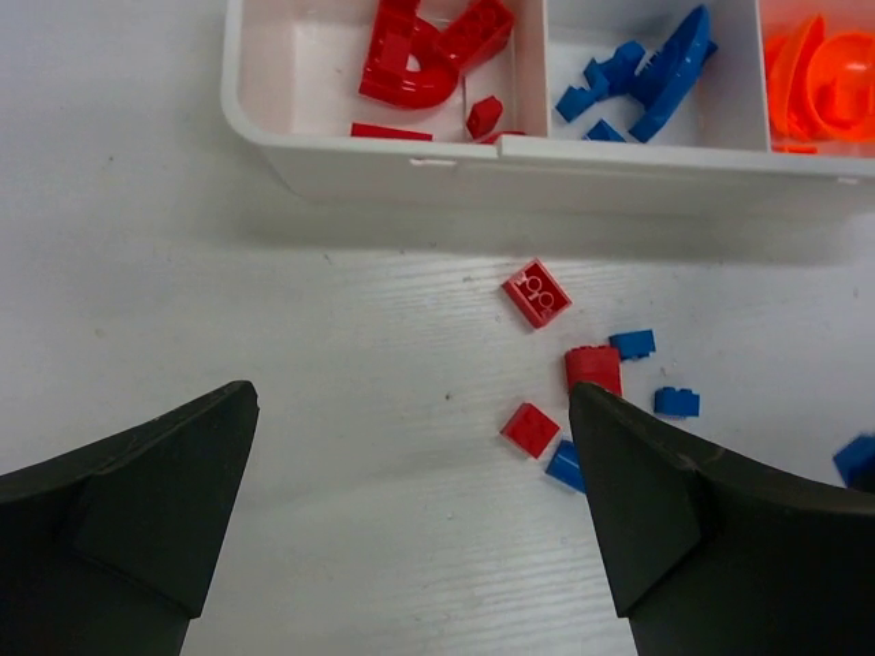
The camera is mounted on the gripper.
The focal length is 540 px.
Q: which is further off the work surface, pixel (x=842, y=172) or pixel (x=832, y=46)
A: pixel (x=842, y=172)
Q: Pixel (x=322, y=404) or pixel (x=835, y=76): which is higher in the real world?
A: pixel (x=835, y=76)
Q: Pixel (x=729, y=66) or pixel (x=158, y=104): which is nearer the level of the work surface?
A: pixel (x=158, y=104)
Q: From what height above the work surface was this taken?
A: 0.213 m
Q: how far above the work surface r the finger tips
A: 0.063 m
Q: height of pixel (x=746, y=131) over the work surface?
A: 0.033 m
